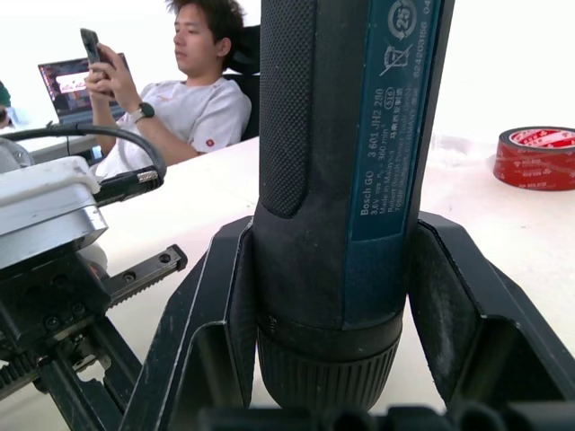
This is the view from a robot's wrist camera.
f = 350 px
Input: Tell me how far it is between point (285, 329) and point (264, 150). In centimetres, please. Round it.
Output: about 4 cm
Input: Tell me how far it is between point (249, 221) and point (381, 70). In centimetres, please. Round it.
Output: about 5 cm
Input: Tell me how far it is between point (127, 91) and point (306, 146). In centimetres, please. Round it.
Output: about 95 cm
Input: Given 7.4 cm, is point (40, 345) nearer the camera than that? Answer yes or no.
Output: no
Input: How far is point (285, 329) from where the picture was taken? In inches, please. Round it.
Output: about 3 in
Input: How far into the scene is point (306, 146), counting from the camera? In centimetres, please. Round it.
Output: about 7 cm
